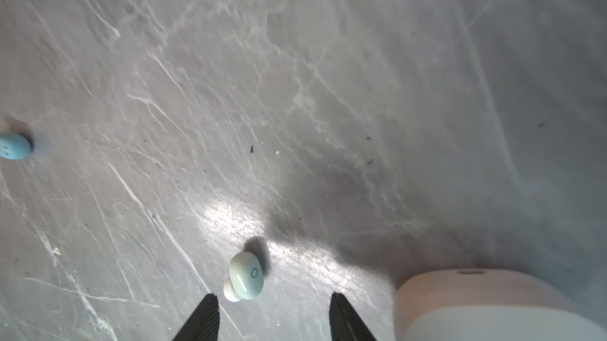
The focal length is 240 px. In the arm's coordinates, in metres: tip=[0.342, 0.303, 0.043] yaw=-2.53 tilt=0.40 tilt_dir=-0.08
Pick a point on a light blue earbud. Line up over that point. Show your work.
Light blue earbud: at (10, 146)
Spot straight below the gripper: (288, 264)
Error right in the image: about -0.173 m
Error up in the image: about 0.051 m
Image right, in the arm's axes = (cos(yaw), sin(yaw)) = (cos(-2.53), sin(-2.53)) = (-0.819, -0.574)
Image up, in the arm's axes = (-sin(yaw), cos(yaw)) = (0.574, -0.819)
Move = error right * image right + error up * image up = -0.173 * (-0.819, -0.574) + 0.051 * (0.574, -0.819) = (0.171, 0.058) m
Target = tip + move = (0.342, 0.303) + (0.171, 0.058) = (0.513, 0.361) m
Distance to move = sqrt(0.171^2 + 0.058^2) = 0.181 m
Already lined up (within 0.02 m)? 0.181 >= 0.02, so no
